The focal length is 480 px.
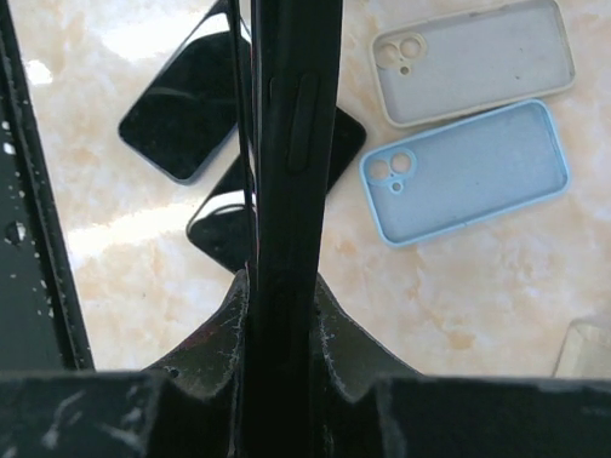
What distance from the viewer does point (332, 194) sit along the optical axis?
36.3 centimetres

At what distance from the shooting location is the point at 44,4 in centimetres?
35.9

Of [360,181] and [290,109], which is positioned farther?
[360,181]

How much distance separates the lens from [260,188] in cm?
8.7

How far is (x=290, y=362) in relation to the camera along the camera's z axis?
9.8 centimetres

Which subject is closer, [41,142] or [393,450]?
[393,450]

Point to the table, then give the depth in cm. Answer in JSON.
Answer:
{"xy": [494, 309], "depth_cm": 36.6}

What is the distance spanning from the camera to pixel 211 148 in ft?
1.155

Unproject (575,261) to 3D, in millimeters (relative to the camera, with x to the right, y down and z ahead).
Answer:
(208, 25, 367)

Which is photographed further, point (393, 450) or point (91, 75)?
point (91, 75)

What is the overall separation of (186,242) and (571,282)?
0.298 meters

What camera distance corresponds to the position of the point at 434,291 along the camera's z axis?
14.37 inches

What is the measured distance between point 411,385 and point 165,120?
0.348m

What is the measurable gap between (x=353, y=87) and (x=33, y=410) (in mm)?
356

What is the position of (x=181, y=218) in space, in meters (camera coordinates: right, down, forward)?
(-0.095, -0.008, 0.362)

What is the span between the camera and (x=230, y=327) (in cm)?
9.8

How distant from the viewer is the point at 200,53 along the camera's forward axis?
13.87 inches

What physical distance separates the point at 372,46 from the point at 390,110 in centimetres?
5.1

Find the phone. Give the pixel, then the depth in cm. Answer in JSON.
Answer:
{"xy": [342, 146], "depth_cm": 35.6}
